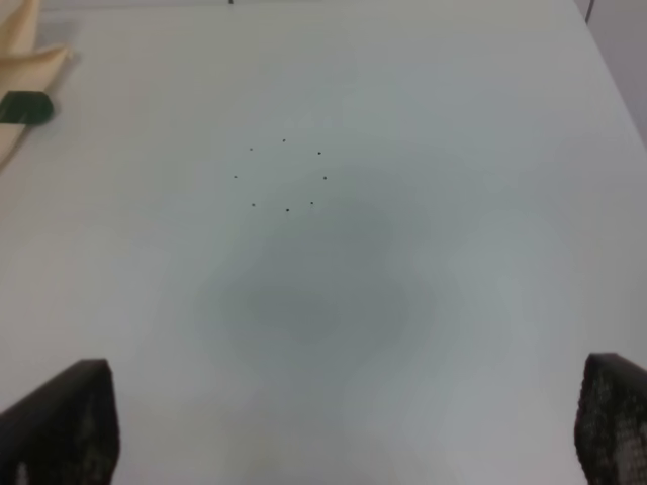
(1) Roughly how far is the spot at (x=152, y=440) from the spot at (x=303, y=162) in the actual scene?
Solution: About 0.260 meters.
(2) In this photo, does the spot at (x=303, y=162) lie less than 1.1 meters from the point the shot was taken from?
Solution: yes
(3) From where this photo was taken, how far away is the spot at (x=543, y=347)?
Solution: Estimated at 0.402 meters.
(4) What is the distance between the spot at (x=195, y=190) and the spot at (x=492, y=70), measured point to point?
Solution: Close to 0.309 meters.
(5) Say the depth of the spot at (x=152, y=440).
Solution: It's 0.376 meters away.
